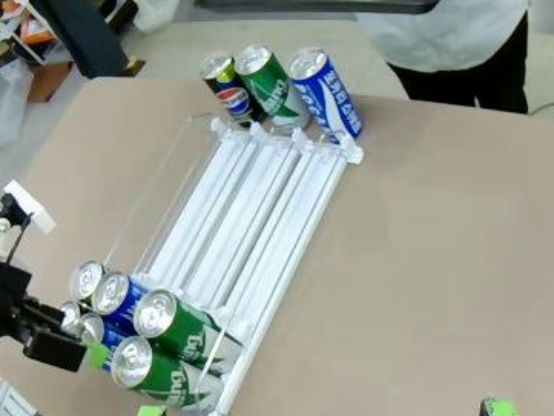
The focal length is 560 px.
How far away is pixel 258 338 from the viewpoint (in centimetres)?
62.8

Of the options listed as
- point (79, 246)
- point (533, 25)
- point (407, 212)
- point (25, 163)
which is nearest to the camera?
point (407, 212)

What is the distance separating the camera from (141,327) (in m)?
0.533

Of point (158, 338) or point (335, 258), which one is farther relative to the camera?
point (335, 258)

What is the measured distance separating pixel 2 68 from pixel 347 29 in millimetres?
2286

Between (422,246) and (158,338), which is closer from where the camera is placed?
(158,338)

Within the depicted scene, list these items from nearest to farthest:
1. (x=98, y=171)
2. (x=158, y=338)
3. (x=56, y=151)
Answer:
(x=158, y=338) → (x=98, y=171) → (x=56, y=151)

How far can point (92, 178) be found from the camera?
0.954 m

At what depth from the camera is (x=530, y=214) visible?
555mm

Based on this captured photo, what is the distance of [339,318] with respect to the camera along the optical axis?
23.58 inches

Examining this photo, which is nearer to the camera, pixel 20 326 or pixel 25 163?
pixel 20 326

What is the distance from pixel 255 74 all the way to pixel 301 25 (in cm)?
182.8

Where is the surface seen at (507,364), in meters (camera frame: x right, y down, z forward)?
(0.219, 0.150, 0.490)

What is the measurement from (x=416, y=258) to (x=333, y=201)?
5.41 inches

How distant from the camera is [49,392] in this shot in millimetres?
753

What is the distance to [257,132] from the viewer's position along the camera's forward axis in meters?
0.777

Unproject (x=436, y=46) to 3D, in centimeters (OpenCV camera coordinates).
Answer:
(26.3, -27.4, 88.8)

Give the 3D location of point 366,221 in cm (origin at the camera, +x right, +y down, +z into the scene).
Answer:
(10.3, 1.6, 64.6)

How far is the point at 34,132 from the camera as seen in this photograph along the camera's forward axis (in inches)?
116.53

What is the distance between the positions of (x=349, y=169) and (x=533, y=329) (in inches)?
12.02

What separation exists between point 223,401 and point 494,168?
407 millimetres

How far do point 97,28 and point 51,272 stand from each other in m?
1.944

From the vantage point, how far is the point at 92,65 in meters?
2.590
